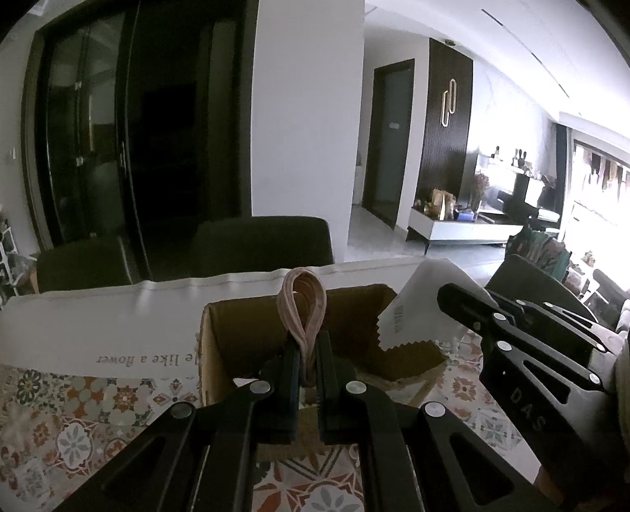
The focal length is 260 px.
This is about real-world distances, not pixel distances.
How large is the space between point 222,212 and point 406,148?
2.194m

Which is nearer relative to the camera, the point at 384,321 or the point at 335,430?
the point at 335,430

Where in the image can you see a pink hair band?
[303,306]

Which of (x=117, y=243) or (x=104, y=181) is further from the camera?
(x=104, y=181)

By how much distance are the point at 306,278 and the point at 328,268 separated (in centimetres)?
53.0

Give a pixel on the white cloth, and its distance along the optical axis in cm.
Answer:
[422,306], 14.7 cm

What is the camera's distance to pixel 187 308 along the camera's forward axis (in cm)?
48.0

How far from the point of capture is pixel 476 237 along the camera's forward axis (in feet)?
8.153

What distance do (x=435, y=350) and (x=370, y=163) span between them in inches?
141.54

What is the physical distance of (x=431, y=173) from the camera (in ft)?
8.048

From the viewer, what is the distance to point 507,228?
8.534ft

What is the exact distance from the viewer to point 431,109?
2091 millimetres

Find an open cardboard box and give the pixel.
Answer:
[214,344]

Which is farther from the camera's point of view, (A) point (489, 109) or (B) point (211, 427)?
(A) point (489, 109)

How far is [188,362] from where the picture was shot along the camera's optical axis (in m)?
0.362

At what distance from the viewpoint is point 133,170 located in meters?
1.172

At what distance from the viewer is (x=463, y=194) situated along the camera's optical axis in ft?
8.699

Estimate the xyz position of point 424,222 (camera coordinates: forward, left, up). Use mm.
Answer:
(2377, -1087, 349)

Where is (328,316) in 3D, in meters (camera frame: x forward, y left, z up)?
(0.326, -0.018, -0.078)

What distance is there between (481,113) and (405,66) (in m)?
1.051
